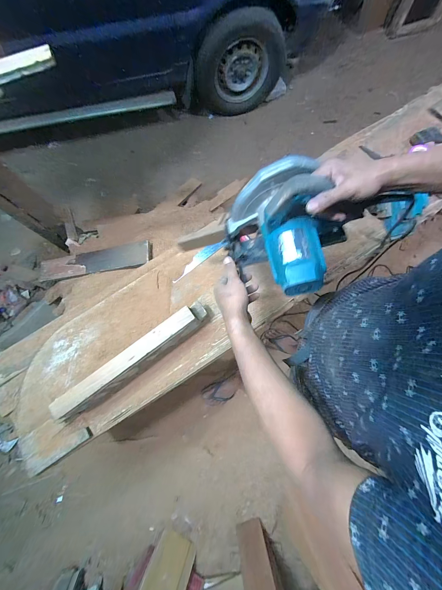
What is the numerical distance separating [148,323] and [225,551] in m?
1.27

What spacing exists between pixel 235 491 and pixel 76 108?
8.710ft

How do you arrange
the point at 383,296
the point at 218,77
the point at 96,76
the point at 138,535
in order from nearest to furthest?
1. the point at 383,296
2. the point at 138,535
3. the point at 96,76
4. the point at 218,77

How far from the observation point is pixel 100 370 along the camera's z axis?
0.68 meters

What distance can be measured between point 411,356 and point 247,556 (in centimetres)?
147.4

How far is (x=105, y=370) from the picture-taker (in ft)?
2.21

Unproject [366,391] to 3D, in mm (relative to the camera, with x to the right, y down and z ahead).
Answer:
(177, 117, 291)

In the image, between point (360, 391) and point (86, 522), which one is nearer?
point (360, 391)

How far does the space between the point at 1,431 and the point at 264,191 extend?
172.8cm

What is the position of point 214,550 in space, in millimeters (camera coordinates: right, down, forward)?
(-31, 1282, 1202)

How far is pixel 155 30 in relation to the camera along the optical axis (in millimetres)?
1362

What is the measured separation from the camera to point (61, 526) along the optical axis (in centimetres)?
125.8

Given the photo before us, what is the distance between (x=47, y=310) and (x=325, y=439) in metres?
1.36

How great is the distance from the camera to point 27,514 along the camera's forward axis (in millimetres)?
1273

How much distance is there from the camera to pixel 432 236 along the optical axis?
149.1cm

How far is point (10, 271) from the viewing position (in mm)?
1627

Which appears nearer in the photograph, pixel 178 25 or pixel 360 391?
pixel 360 391

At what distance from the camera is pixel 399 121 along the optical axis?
89.3cm

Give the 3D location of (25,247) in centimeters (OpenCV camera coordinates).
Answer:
(-136.0, -32.9, 166.1)

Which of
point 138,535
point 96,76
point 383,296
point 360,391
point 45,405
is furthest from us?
point 96,76

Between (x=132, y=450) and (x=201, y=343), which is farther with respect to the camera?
(x=132, y=450)

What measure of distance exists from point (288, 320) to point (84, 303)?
41.84 inches

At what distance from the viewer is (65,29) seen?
52.21 inches
